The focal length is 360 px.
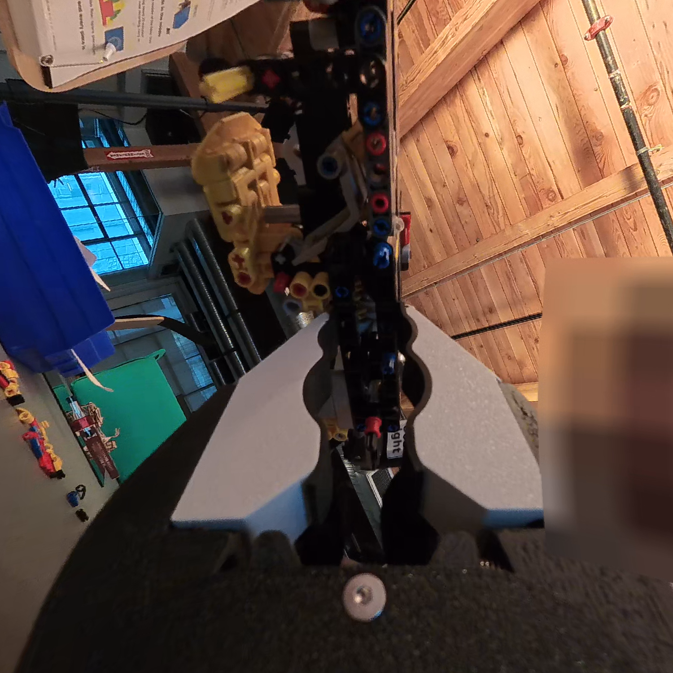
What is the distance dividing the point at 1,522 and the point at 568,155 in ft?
9.428

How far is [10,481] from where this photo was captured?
0.225m

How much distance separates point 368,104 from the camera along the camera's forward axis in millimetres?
96

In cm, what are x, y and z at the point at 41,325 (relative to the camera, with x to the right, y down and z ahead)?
(-32.2, -1.0, 43.9)

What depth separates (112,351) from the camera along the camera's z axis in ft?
2.110

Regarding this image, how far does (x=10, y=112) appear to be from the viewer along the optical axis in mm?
1102

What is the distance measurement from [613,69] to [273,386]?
2.225m

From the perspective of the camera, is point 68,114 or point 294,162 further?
point 68,114

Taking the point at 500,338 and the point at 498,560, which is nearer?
the point at 498,560

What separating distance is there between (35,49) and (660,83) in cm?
261.4

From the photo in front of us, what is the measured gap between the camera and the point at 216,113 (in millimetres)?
4291

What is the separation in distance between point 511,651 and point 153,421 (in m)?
1.502

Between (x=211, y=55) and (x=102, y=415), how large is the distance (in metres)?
4.900

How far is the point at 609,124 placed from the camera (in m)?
1.974

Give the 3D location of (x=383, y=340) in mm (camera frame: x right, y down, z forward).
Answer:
(19, 2, 135)

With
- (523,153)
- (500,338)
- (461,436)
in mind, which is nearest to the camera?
(461,436)

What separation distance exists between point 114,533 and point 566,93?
291.5cm

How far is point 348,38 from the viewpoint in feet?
0.304

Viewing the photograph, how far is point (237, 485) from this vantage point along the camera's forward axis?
0.231ft

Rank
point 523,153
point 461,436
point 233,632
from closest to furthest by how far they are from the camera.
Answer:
point 233,632, point 461,436, point 523,153

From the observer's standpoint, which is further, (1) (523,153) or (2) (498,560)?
(1) (523,153)

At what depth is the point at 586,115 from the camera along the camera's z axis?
2051 millimetres

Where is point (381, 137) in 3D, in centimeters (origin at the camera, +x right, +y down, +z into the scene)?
(1.3, -5.4, 9.8)
